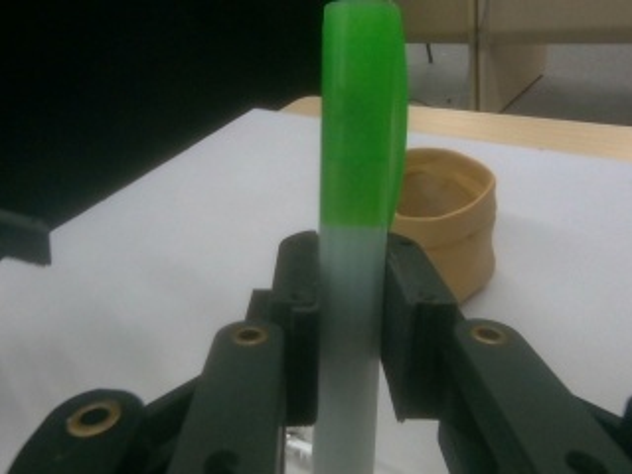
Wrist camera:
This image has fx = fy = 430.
Say whether the surface at (222, 62) sits closer to the lens than the marker at (362, 247) does. (yes/no) Answer: No.
how far is the marker at (362, 247) from the surface at (548, 107) in real life Answer: Roughly 203.5 cm.
Quick one: the surface at (451, 54) or the surface at (14, 334), which is farther out from the camera? Answer: The surface at (451, 54).
